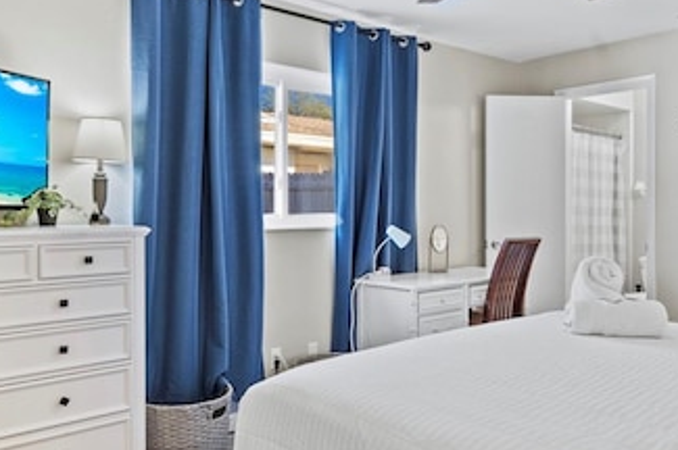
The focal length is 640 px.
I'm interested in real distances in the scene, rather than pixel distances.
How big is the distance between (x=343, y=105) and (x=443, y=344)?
2.03m

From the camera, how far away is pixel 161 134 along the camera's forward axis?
307 cm

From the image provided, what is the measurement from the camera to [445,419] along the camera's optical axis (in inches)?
59.8

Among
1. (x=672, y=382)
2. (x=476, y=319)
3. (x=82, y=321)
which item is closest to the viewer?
(x=672, y=382)

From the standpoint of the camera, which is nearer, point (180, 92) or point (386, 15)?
point (180, 92)

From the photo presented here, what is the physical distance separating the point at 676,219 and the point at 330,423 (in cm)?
365

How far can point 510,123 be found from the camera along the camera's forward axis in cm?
477

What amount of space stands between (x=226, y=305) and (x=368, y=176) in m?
1.29

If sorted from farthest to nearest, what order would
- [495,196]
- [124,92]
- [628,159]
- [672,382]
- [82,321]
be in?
[628,159]
[495,196]
[124,92]
[82,321]
[672,382]

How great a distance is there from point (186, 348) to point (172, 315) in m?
0.18

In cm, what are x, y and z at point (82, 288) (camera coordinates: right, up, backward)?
(-102, -25, -250)

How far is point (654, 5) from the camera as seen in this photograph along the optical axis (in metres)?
3.81

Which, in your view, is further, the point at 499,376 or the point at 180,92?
the point at 180,92

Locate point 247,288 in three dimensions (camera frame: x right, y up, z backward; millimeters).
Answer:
(-494, -338, -3379)

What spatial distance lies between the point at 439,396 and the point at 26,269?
5.26 ft

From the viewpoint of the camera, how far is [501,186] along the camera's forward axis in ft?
15.6

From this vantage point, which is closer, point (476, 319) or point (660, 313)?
point (660, 313)

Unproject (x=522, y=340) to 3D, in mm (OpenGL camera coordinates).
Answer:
(662, -419, -2329)

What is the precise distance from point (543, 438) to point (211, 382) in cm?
213

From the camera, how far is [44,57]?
279 cm

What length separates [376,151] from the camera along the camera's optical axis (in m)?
3.99

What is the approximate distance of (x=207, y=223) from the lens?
321 centimetres

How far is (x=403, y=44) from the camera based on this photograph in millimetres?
4229
